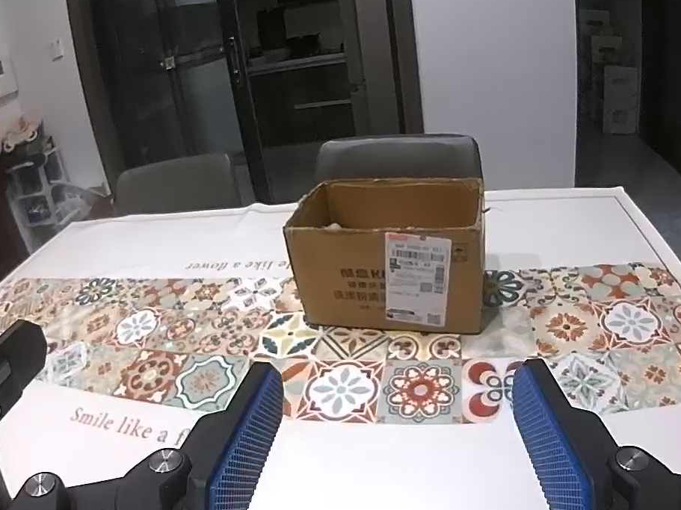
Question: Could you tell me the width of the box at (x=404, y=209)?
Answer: about 22.9 centimeters

